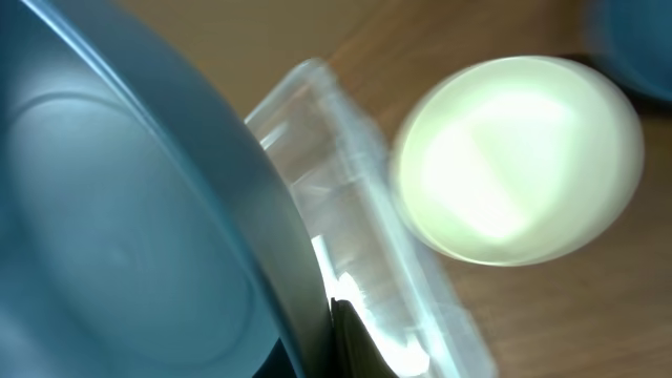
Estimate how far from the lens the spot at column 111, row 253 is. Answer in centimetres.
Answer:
Its depth is about 14.0 centimetres.
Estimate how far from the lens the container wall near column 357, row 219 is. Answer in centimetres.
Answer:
Its depth is about 44.1 centimetres.
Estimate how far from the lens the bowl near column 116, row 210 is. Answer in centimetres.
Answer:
Its depth is about 13.1 centimetres.
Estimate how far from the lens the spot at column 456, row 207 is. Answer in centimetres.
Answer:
Its depth is about 35.0 centimetres.
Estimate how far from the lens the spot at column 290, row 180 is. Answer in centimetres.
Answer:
Its depth is about 51.8 centimetres.
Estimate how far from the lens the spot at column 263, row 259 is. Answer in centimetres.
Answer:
Its depth is about 6.2 centimetres.
